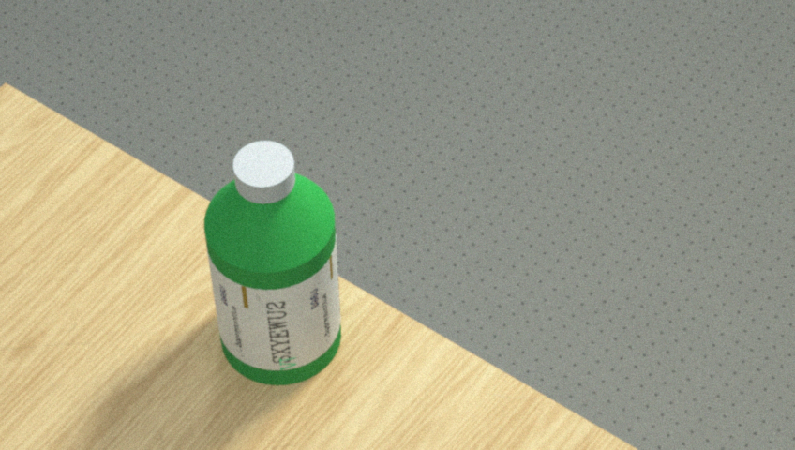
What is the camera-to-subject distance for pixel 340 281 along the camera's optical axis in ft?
3.440

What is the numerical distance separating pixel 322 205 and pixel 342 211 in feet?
3.156

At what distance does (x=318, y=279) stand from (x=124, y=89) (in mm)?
1109

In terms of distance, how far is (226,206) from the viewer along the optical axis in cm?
92.9

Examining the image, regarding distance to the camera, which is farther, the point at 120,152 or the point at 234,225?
the point at 120,152

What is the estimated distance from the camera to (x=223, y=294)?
958 millimetres

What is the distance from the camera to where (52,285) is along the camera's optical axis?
3.441 feet

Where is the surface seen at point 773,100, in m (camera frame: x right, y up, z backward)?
(0.407, 0.134, -1.992)

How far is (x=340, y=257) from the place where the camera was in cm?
186.5

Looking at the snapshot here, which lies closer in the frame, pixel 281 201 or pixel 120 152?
pixel 281 201

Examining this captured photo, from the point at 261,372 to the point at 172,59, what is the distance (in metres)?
1.089

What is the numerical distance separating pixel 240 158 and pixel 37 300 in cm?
19.6

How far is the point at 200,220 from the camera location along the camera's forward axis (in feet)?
3.535

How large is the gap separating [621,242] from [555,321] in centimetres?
12.1

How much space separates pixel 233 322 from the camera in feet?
3.187

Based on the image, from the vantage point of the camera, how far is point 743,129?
1966 millimetres

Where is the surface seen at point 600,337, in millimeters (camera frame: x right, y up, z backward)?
(199, -110, -1800)

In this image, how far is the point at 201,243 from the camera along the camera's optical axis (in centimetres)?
106.7

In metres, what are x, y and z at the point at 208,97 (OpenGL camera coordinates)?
(-0.206, 0.139, -2.004)

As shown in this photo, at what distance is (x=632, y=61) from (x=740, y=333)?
375mm
